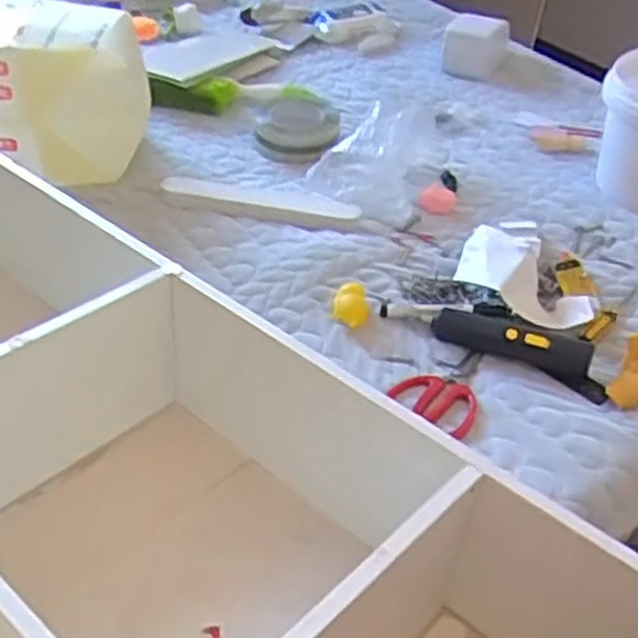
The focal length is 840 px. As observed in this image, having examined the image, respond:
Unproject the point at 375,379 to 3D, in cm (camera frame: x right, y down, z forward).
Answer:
(5.6, 6.0, 83.5)

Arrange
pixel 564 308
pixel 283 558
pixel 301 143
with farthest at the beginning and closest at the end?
pixel 301 143 > pixel 564 308 > pixel 283 558

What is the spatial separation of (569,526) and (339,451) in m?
0.26

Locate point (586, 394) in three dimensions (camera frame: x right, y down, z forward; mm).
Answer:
(259, 73, 816)

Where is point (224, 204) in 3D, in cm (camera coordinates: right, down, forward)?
(-11.7, -14.1, 103.6)

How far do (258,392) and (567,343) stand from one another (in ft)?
1.04

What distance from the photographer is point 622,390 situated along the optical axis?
81.0cm

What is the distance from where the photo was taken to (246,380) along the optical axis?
2.433ft

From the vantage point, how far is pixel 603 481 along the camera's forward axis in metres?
0.74

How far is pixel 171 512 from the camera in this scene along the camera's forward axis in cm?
68.0

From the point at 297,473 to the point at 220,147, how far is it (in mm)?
575

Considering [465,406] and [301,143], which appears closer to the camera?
[465,406]

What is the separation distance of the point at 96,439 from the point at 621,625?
1.482 ft

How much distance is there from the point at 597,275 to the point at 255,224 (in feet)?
1.31

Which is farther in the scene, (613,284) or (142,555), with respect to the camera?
(613,284)

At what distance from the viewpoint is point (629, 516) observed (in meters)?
0.74

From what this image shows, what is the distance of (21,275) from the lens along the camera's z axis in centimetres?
87.8

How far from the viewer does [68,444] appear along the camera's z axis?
0.73 metres

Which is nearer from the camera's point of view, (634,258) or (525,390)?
(525,390)

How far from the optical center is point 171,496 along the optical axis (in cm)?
69.0

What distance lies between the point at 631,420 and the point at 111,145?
672mm

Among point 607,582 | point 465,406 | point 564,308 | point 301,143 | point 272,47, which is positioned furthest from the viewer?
point 272,47

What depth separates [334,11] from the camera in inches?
59.43
